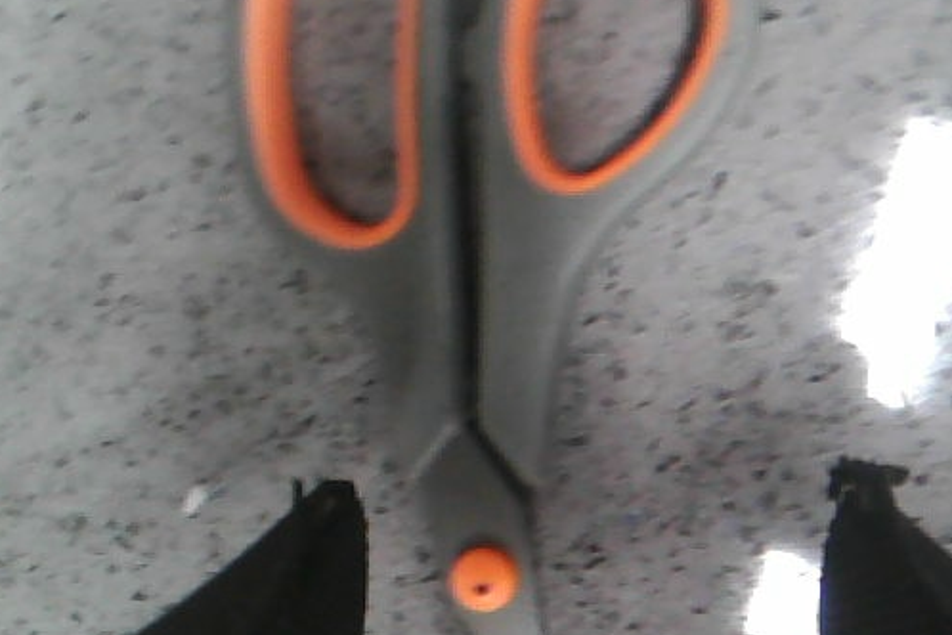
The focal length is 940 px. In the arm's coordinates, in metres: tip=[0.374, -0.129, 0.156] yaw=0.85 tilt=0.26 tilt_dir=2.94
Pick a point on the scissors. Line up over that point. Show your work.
Scissors: pixel (465, 280)
Where the gripper would land: (619, 467)
Error right in the picture: about -0.024 m
Error up in the picture: about 0.029 m
Picture right, in the arm's axes = (cos(yaw), sin(yaw)) = (cos(0.85), sin(0.85)) = (0.660, 0.751)
Picture up, in the arm's axes = (-sin(yaw), cos(yaw)) = (-0.751, 0.660)
Move = error right * picture right + error up * picture up = -0.024 * (0.660, 0.751) + 0.029 * (-0.751, 0.660) = (-0.038, 0.001) m
New position = tip + move = (0.374, -0.129) + (-0.038, 0.001) = (0.336, -0.128) m
Distance to move = sqrt((-0.038)^2 + 0.001^2) = 0.038 m
Lined up to begin with (within 0.02 m)? 0.038 >= 0.02, so no
